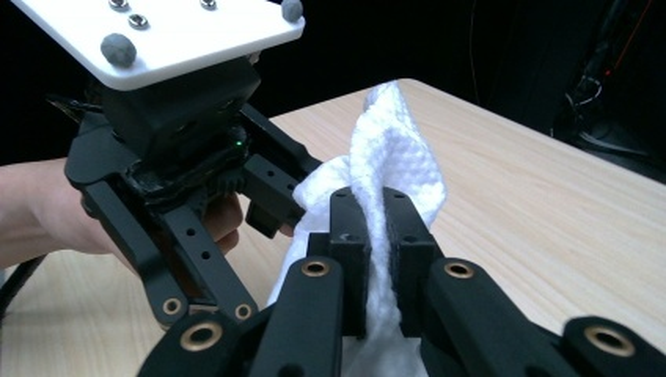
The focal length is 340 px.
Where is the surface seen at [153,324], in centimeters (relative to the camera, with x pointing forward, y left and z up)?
(25.5, 13.5, -10.2)

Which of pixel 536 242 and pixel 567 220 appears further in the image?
pixel 567 220

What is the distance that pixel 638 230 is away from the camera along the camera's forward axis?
0.326 meters

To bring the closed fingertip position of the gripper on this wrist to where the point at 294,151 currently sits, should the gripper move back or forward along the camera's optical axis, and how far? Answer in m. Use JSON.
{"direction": "forward", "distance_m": 0.039}

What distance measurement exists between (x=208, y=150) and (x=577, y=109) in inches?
72.74

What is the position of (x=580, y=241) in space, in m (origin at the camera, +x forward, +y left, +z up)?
(0.316, -0.231, -0.049)

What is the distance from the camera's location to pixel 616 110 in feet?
5.153

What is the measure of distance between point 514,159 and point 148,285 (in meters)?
0.428

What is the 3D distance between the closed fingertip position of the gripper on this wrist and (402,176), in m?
0.025

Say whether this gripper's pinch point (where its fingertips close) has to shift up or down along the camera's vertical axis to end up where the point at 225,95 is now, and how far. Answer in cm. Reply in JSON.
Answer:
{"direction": "up", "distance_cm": 3.7}

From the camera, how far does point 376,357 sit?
0.263 feet

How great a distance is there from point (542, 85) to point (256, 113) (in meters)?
1.574

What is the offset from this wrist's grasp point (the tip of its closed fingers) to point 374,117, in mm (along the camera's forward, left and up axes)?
(1, -5, 30)

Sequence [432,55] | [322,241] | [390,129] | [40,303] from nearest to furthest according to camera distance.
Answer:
[322,241], [390,129], [40,303], [432,55]

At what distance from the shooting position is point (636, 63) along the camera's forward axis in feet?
4.817

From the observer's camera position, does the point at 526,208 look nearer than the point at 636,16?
Yes

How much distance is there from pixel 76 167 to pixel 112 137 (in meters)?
0.016

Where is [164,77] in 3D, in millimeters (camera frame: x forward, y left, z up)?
(90, 44, 29)

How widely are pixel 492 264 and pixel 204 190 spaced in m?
0.256

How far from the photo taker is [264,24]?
0.107 metres

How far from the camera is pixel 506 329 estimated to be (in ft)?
0.174

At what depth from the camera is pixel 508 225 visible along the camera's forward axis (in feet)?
1.090

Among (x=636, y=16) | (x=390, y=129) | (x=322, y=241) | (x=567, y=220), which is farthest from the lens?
(x=636, y=16)

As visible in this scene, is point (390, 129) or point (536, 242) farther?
point (536, 242)

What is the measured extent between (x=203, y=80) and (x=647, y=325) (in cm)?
33.7

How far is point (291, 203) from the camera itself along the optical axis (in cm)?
14.2

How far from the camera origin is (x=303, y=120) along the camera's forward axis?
1.649 feet
